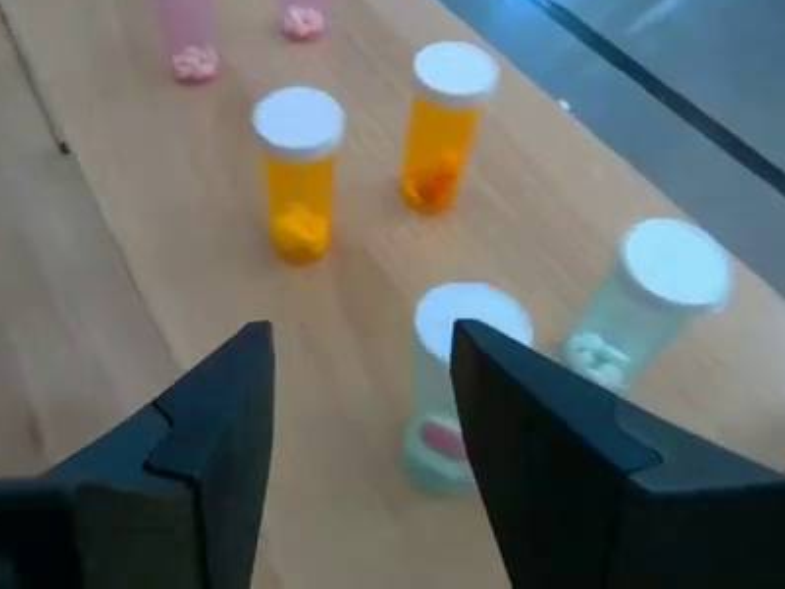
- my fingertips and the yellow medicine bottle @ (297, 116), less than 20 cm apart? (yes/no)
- yes
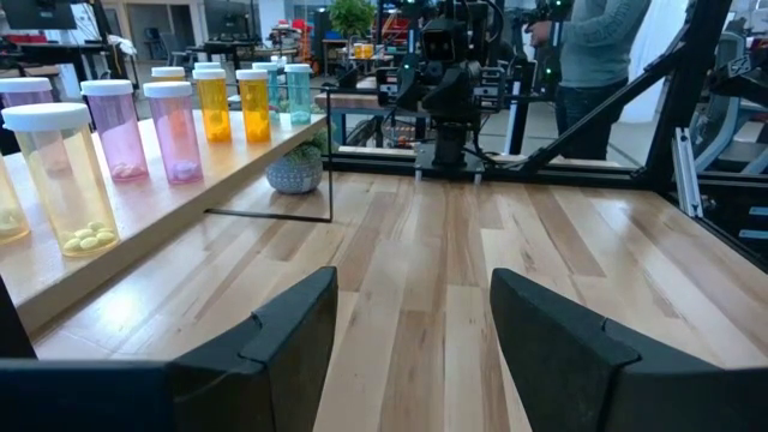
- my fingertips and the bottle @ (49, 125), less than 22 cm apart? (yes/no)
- yes
